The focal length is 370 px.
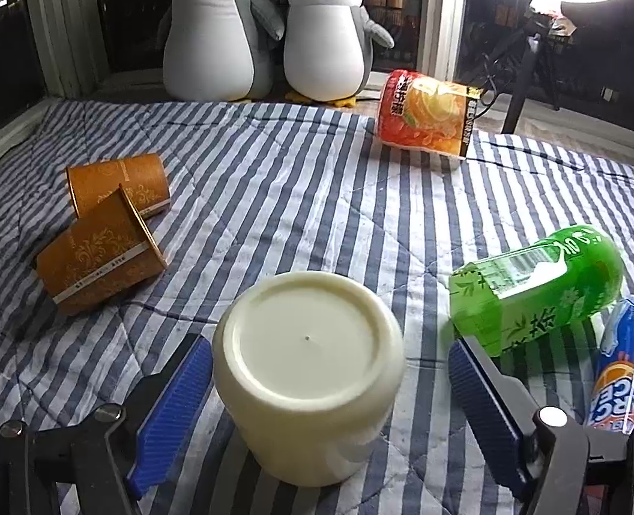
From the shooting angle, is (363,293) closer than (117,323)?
Yes

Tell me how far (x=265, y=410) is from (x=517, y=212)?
0.30 metres

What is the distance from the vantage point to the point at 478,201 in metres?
0.33

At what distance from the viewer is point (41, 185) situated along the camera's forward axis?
0.37 metres

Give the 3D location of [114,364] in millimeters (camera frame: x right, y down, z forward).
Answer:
(-135, 72, 213)

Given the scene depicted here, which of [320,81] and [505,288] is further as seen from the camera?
[320,81]

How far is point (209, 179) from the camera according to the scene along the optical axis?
1.157 feet

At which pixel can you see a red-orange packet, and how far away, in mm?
(427, 119), 333 mm

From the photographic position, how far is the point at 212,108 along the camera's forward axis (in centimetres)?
46.3

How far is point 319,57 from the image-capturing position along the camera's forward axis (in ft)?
1.45

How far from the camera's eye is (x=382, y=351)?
4.76 inches

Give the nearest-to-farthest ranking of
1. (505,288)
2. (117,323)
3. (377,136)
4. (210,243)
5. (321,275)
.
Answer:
(321,275), (505,288), (117,323), (210,243), (377,136)

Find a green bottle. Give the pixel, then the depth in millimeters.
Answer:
[538,290], 183 millimeters

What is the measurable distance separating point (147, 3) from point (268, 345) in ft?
2.38

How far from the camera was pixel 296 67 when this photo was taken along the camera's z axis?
46.8cm

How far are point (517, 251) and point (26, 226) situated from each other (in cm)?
45.6

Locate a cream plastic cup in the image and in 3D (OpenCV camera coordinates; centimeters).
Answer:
(307, 377), at (-0.3, 3.9, 11.6)

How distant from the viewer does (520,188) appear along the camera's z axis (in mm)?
342

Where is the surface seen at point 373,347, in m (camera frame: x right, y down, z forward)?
(0.019, 0.031, 0.123)

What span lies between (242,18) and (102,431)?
1.685 feet
